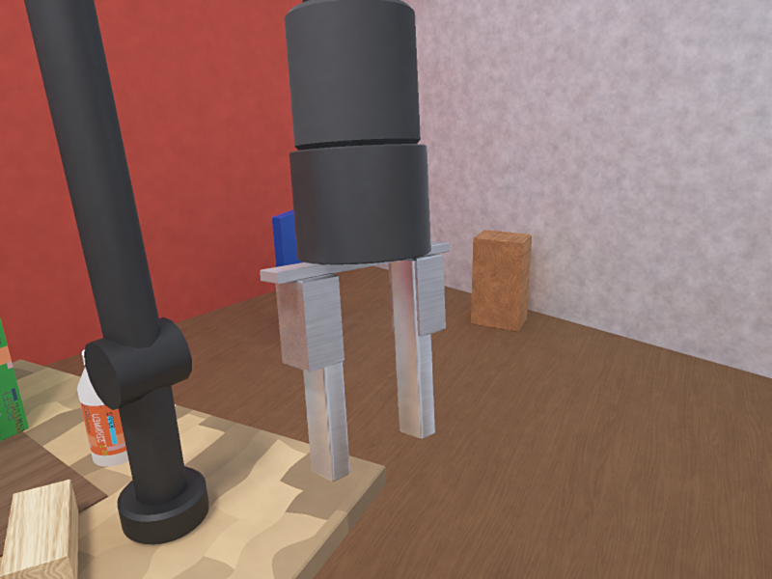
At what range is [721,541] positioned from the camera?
1.752m

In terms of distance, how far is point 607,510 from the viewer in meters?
1.886

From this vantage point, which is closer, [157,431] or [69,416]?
[157,431]

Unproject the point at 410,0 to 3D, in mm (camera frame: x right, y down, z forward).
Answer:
(137, -1611, 3421)

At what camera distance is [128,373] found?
529 mm

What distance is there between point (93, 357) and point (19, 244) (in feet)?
8.431

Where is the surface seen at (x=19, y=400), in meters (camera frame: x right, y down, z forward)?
(-0.461, 0.140, 0.772)

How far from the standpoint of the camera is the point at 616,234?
294.4cm

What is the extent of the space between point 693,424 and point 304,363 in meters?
2.375

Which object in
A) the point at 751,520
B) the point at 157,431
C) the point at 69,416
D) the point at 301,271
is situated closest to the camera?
the point at 301,271

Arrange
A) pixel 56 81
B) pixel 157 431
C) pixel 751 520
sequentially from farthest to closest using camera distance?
pixel 751 520 > pixel 157 431 > pixel 56 81

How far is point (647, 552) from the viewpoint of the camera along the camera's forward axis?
172.1 cm

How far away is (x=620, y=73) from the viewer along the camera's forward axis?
273.1 centimetres

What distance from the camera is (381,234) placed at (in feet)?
1.038

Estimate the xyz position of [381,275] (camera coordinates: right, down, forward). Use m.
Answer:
(-0.028, -0.092, 4.022)

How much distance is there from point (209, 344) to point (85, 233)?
8.772ft

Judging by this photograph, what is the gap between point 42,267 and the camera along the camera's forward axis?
2802 millimetres

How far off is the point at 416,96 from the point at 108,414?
547 millimetres

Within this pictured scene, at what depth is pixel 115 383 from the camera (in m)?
0.528

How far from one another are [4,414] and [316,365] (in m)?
0.627

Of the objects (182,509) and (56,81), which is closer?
(56,81)

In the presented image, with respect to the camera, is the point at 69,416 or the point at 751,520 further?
the point at 751,520

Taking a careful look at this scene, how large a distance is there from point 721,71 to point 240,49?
7.546 ft
